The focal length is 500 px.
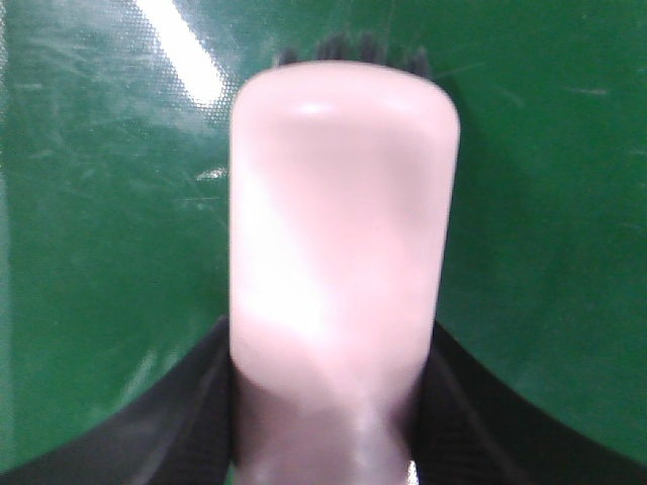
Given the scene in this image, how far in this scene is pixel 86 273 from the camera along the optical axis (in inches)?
6.53

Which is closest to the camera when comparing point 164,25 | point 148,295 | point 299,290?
point 299,290

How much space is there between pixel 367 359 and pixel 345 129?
46 millimetres

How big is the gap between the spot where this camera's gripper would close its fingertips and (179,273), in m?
0.067

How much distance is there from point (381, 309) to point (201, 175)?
0.080 m

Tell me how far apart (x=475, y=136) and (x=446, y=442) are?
8.9 cm

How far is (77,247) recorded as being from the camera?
0.163 meters

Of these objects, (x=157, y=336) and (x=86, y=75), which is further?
(x=157, y=336)

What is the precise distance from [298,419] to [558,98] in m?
0.113

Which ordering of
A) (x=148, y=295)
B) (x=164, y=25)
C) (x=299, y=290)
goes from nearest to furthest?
(x=299, y=290) < (x=164, y=25) < (x=148, y=295)

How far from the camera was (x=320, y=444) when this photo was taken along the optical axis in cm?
10.6

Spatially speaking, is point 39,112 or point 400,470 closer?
point 400,470

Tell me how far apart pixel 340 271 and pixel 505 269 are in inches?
3.32

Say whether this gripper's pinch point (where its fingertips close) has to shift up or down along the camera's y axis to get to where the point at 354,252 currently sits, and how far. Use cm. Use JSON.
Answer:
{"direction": "up", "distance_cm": 2.5}

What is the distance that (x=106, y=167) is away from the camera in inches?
6.09

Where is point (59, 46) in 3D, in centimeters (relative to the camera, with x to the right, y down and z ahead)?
(-7.5, -5.2, 14.4)

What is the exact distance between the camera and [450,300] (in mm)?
165

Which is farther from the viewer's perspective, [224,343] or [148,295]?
[148,295]

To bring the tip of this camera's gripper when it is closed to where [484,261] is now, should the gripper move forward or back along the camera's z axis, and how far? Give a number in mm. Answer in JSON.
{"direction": "forward", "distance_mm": 40}

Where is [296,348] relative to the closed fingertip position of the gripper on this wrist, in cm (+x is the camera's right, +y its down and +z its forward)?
(-0.6, -0.5, -1.8)

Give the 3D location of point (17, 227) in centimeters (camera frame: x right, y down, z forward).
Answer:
(-9.8, 0.0, 16.2)

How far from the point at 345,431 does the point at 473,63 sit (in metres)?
0.104

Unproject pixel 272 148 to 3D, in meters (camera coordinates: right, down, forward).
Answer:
(-0.009, -0.015, 0.093)

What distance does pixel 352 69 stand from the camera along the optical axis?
0.094 meters

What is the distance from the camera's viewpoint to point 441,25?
14.0 centimetres

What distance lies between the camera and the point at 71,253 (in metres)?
0.164

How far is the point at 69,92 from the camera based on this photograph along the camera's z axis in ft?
0.486
